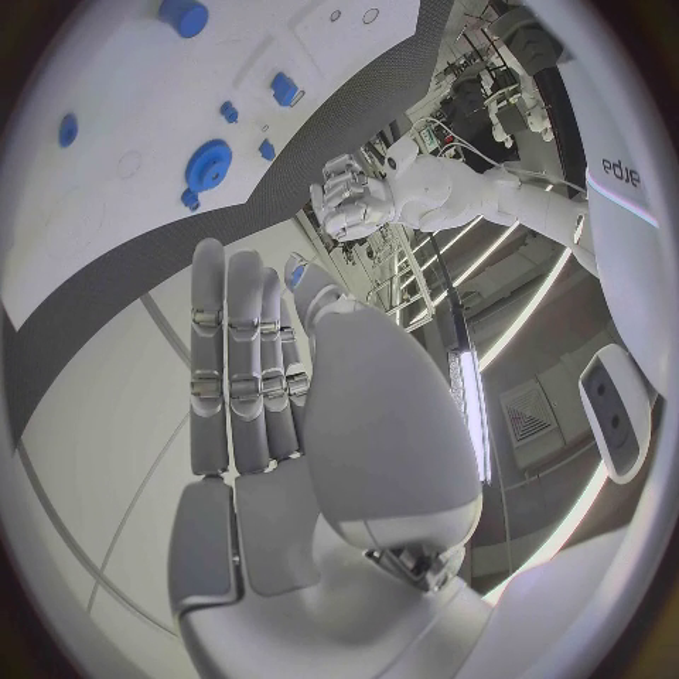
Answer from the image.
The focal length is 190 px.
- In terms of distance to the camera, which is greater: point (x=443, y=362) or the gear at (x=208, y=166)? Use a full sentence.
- Of point (x=443, y=362) and the gear at (x=208, y=166), the one sitting further away is point (x=443, y=362).
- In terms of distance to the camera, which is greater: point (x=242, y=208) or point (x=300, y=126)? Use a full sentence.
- Of point (x=242, y=208) and point (x=300, y=126), the one sitting further away is point (x=242, y=208).
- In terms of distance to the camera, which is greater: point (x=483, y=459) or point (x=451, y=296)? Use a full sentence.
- Of point (x=483, y=459) and point (x=451, y=296), the one sitting further away is point (x=451, y=296).
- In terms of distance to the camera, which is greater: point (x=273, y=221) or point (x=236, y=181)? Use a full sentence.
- Of point (x=273, y=221) and point (x=236, y=181), the one sitting further away is point (x=273, y=221).
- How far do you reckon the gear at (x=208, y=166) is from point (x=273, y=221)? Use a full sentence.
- A straight line from the gear at (x=208, y=166) to point (x=273, y=221) would be 46.7 centimeters long.
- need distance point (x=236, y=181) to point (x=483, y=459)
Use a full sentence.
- Between point (x=236, y=181) and point (x=483, y=459), the distance is 79.6 centimeters.
